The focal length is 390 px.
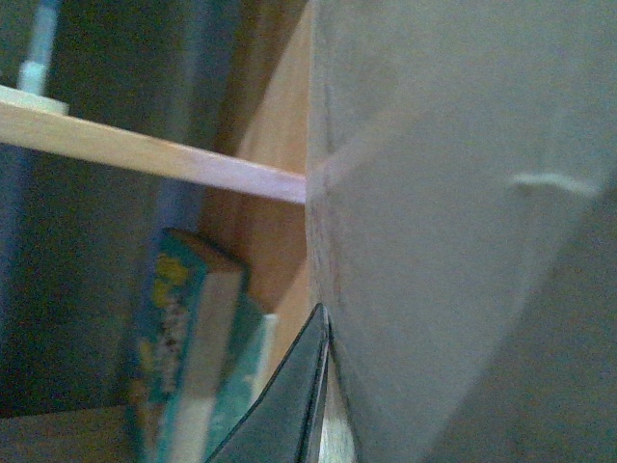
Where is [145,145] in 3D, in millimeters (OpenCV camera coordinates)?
(-83, -47, 195)

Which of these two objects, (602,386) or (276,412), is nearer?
(276,412)

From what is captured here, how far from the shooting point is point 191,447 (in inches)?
13.99

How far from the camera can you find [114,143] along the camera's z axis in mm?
188

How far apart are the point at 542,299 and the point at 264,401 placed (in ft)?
0.25

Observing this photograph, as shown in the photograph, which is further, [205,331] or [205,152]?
[205,331]

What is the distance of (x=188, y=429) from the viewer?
0.35 meters

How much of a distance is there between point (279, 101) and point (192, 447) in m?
0.33

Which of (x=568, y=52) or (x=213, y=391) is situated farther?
(x=213, y=391)

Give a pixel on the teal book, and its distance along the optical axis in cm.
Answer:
[182,358], 34.4 cm

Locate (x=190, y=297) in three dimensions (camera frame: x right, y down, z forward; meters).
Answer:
(-0.108, 0.055, 0.352)

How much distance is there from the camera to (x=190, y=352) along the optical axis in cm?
33.7

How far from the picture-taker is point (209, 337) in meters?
0.34

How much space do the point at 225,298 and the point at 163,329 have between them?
0.11 metres

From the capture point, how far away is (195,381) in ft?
1.13

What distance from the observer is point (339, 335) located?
3.41 inches

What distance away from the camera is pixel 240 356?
33.6 cm
